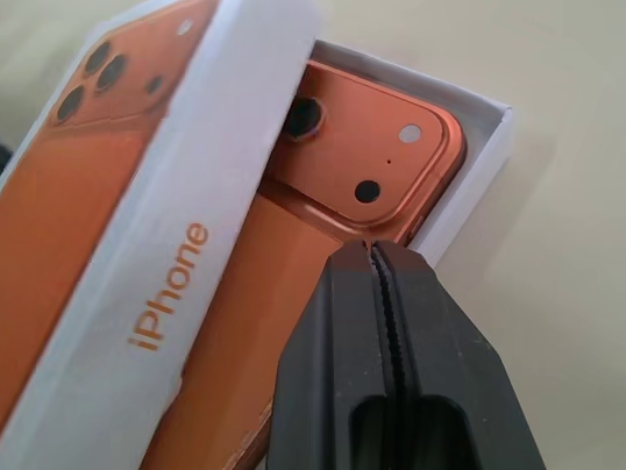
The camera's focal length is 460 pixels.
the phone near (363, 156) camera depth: 119 millimetres
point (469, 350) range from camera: 63 millimetres
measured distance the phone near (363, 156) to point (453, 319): 62 millimetres
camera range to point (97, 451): 95 millimetres
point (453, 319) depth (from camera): 67 millimetres
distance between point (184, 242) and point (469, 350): 66 millimetres
